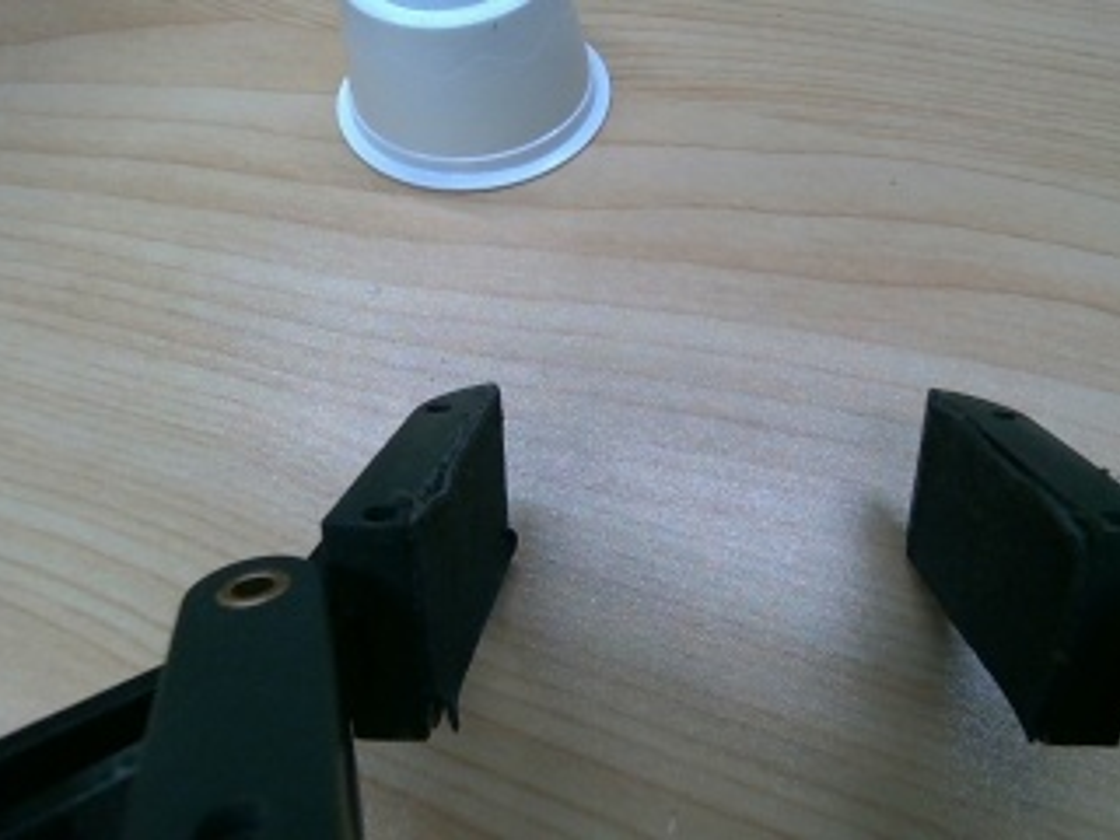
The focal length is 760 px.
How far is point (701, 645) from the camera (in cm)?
10.0
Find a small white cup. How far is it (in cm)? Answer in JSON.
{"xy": [474, 96], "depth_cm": 12.8}
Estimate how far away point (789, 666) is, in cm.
9.8
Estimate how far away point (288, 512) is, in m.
0.108
